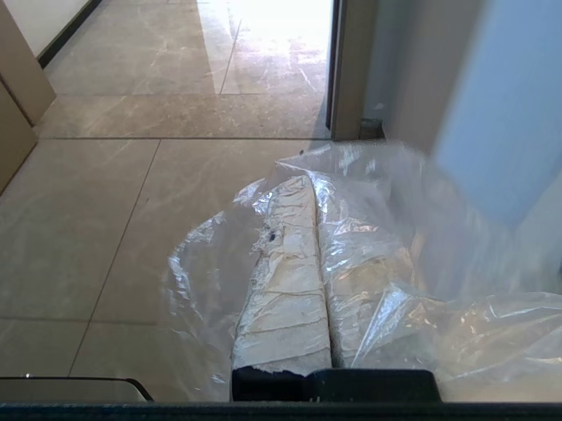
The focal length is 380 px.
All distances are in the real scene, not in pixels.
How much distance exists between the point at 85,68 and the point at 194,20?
1.830 ft

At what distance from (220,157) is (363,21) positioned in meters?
0.535

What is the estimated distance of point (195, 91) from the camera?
1.374 meters

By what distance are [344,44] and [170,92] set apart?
28.04 inches

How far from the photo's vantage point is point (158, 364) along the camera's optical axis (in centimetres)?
74.9

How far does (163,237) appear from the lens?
953mm

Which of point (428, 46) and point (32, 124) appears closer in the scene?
point (428, 46)

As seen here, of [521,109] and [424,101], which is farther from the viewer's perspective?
[424,101]

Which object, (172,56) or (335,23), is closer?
(335,23)

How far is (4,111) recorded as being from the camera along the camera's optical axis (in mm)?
1078

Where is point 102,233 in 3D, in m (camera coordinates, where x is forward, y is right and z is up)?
(0.967, -0.462, -0.060)

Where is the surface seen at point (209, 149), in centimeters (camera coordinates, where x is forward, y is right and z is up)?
(116.7, -22.4, 18.8)

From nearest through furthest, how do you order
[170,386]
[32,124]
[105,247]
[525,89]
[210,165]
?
1. [525,89]
2. [170,386]
3. [105,247]
4. [210,165]
5. [32,124]

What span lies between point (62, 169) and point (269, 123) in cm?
64.7

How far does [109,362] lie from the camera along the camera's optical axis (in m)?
0.753

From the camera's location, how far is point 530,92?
430mm

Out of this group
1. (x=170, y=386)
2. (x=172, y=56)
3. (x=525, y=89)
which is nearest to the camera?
(x=525, y=89)

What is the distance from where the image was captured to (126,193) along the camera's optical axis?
3.460 feet

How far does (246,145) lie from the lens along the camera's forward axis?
1170 mm

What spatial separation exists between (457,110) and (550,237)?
24.7 centimetres

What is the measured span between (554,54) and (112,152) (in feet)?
3.679

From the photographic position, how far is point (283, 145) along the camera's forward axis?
1.169m

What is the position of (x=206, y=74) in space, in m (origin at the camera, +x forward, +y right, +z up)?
(1.450, -0.290, 0.522)
